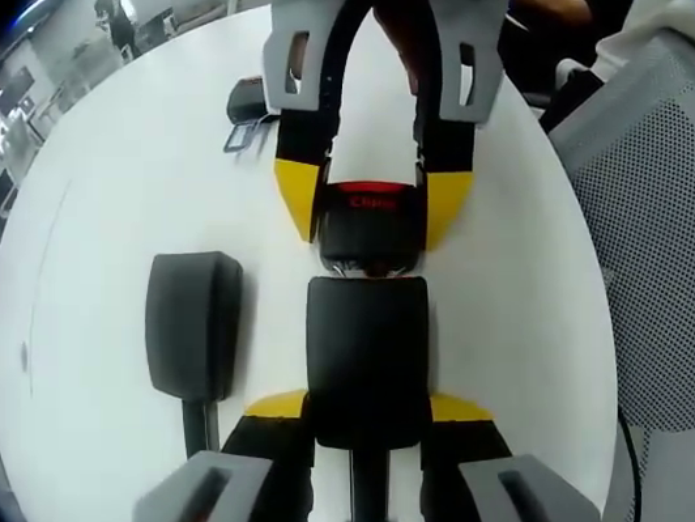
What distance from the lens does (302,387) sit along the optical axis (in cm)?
12.3

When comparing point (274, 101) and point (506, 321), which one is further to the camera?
point (506, 321)

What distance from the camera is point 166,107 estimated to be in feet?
0.73

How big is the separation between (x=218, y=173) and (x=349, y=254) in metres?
0.12

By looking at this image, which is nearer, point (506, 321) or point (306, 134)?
point (306, 134)

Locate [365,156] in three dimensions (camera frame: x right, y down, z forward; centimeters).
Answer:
(1.1, -6.8, 17.0)

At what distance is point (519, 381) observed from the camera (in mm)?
115

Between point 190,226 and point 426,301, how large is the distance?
151 millimetres

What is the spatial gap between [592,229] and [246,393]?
26.1 centimetres

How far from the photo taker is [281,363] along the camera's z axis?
0.13 meters

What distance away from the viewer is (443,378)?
0.12 meters

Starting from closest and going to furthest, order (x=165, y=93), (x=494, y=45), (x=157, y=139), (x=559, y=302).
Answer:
(x=494, y=45)
(x=559, y=302)
(x=157, y=139)
(x=165, y=93)

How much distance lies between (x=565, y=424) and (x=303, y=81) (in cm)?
21.9

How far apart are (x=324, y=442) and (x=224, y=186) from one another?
16.2 centimetres

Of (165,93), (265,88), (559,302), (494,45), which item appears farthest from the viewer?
(165,93)

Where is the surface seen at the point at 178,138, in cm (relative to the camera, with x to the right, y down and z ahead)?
(-15.3, -10.9, 19.6)

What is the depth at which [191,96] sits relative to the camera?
22.3 centimetres

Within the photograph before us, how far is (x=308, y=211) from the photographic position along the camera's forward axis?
0.12 meters

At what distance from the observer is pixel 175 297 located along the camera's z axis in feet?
0.37

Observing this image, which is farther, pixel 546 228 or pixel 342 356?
pixel 546 228

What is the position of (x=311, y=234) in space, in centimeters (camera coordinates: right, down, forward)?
(-1.8, -1.3, 13.7)

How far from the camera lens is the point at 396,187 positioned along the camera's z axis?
12.4 centimetres
